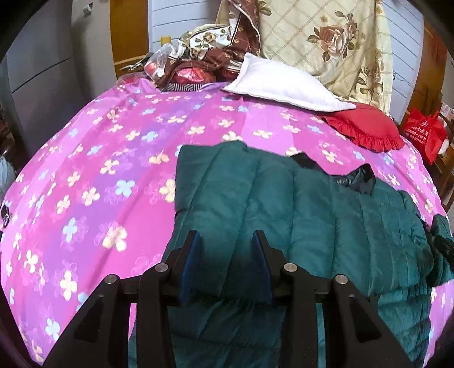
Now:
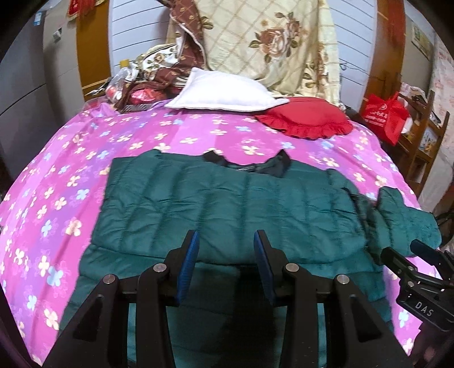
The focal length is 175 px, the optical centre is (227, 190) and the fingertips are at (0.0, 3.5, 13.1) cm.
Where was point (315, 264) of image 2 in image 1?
[391, 291]
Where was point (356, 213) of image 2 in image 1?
[427, 240]
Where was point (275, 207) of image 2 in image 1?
[375, 230]
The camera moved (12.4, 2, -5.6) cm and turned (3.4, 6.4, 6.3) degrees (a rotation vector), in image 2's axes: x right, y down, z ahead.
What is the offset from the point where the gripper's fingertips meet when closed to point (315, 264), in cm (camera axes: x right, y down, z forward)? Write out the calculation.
Same point in image 1: (391, 291)
Lens distortion: too large to triangulate
Depth by eye: about 19.2 cm
Right of the camera: about 11.5 cm
Down from the camera: about 9.7 cm
From the fingertips = (right, down, depth) - fingertips = (11.5, 9.7, 19.2) - (0.0, 3.5, 13.1) = (11.5, 6.2, 6.1) cm
Would closing now pinch that exact spot? no
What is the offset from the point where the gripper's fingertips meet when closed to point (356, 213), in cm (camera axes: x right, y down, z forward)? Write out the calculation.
Same point in image 1: (427, 240)
Lens distortion: too large to triangulate
Depth by eye: about 22.4 cm
Right of the camera: about 20.8 cm
Down from the camera: about 3.7 cm
From the fingertips = (right, down, depth) - fingertips = (20.8, 3.7, 22.4) - (0.0, 3.5, 13.1) = (20.8, 0.2, 9.3) cm
Would closing now pinch that exact spot? no
